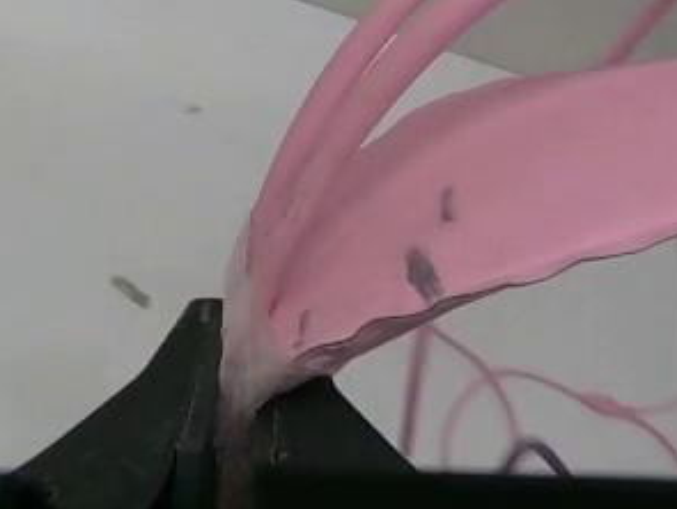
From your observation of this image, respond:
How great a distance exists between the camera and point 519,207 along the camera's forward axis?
106 millimetres

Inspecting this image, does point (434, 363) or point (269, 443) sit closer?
point (269, 443)

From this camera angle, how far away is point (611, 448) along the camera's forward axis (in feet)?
2.627

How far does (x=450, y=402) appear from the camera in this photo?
0.741m

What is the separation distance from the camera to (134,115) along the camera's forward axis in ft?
2.295

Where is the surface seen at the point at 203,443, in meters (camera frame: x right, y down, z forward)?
(-0.014, 0.019, 0.092)

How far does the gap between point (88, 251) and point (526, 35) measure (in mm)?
468

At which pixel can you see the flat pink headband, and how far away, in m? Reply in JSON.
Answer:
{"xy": [609, 152], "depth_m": 0.109}

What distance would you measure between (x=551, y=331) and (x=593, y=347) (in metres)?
0.046

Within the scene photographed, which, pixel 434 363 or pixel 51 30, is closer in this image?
pixel 51 30

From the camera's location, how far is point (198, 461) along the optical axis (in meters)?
0.087

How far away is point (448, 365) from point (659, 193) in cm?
65.9

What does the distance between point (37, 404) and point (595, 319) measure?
1.665 feet

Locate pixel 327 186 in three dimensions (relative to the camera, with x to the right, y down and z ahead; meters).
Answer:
(-0.002, -0.009, 0.114)

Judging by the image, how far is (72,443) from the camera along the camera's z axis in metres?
0.087

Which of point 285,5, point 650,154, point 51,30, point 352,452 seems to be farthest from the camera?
point 285,5

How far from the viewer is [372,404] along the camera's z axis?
0.707 m

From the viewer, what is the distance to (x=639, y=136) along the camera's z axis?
0.361 feet
